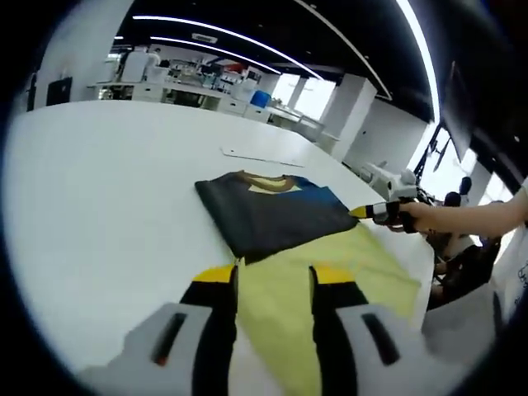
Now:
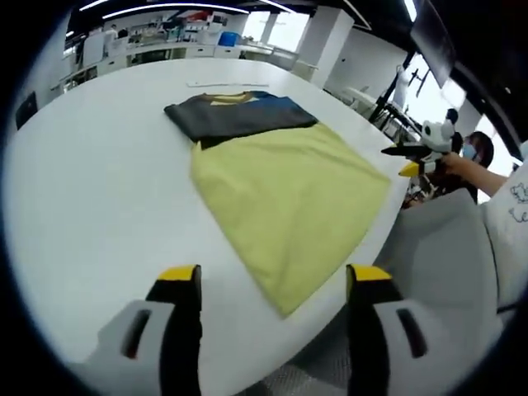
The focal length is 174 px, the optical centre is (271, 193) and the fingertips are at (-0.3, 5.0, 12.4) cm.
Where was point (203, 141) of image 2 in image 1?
[248, 256]
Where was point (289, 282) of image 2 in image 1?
out of view
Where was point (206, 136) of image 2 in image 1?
[252, 250]
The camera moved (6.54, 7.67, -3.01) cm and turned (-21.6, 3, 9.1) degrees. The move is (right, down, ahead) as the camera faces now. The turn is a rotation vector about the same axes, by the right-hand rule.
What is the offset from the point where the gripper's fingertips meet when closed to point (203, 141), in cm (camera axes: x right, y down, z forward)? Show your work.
In image 1: (248, 256)
Lens distortion: too large to triangulate
Estimated depth ≈ 24.3 cm
Right of the camera ≈ -10.4 cm
Down from the camera ≈ -7.9 cm
From the fingertips = (right, down, depth) - fingertips = (-10.4, -7.9, 24.3) - (-0.3, 5.0, 12.4) = (-10.1, -12.9, 11.9) cm
Between the fingers? no
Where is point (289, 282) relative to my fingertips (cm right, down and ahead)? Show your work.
In image 1: out of view, so can't triangulate
Estimated depth ≈ 15.5 cm
Right of the camera ≈ 1.8 cm
Down from the camera ≈ 8.8 cm
From the fingertips = (right, down, depth) - fingertips = (1.8, 8.8, 15.5) - (-0.3, 5.0, 12.4) = (2.1, 3.8, 3.1) cm
Between the fingers? no
